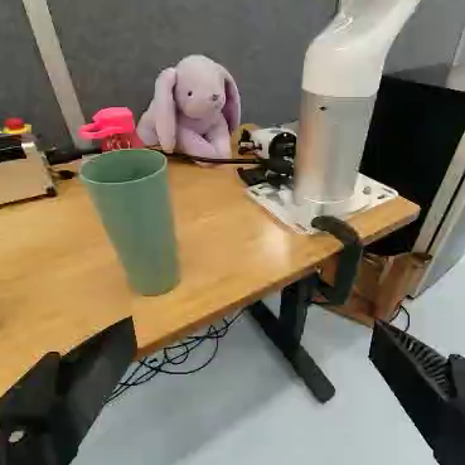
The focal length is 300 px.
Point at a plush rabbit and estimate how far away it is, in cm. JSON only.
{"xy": [190, 115], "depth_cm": 62.0}
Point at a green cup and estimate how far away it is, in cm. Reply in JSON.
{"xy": [140, 224], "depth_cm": 31.1}
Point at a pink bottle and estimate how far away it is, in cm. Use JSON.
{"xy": [112, 125], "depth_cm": 42.7}
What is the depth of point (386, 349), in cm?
16.5
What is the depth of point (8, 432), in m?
0.101
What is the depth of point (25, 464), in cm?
9.4
